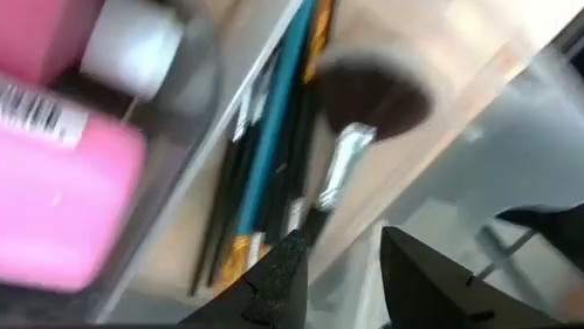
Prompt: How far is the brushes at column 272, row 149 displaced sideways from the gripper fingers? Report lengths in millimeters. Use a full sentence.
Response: The horizontal offset in the image from the tool tip to the brushes at column 272, row 149 is 28 mm left.

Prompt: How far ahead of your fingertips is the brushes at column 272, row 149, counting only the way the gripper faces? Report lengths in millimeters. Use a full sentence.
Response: Only counting the approach direction, the brushes at column 272, row 149 are forward of the fingertip plane by 70 mm.

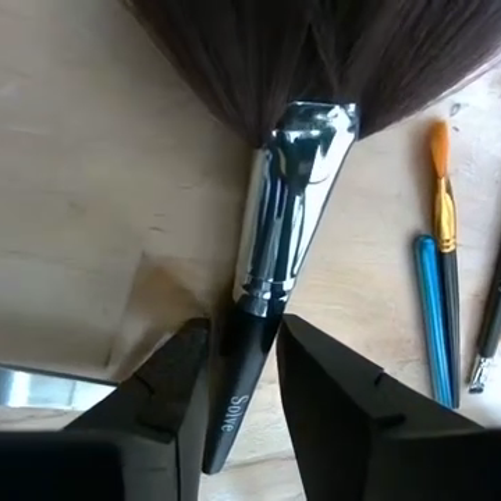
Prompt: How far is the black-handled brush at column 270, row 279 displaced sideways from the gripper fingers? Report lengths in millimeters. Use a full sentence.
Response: The horizontal offset in the image from the tool tip to the black-handled brush at column 270, row 279 is 4 mm right.

